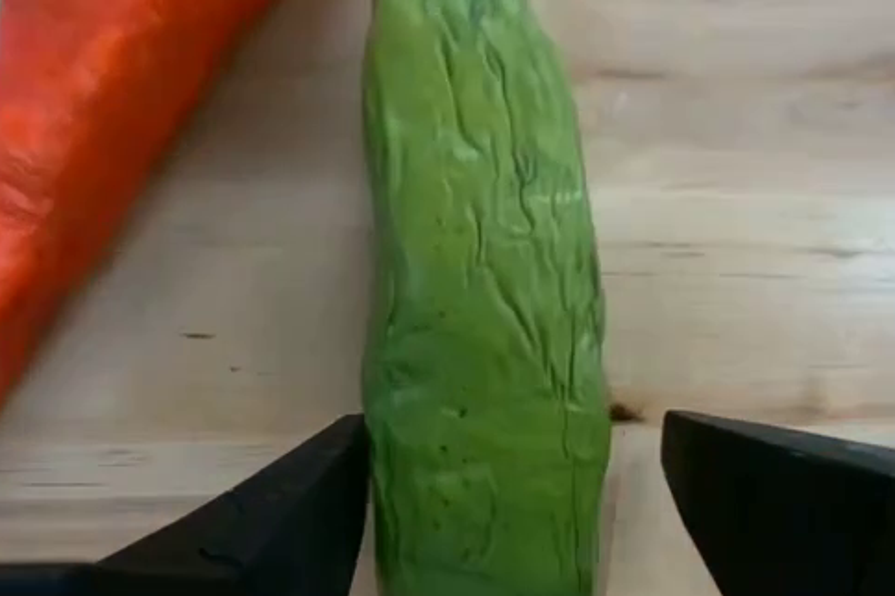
### If you extend the line from the cucumber near <490, 334> through the chilli near <28, 278> beyond the chilli near <28, 278>, does it keep heading right or left horizontally?
left

### Looking through the wrist camera, on which side of the gripper would you not find the chilli near <28, 278>: left or right?
right

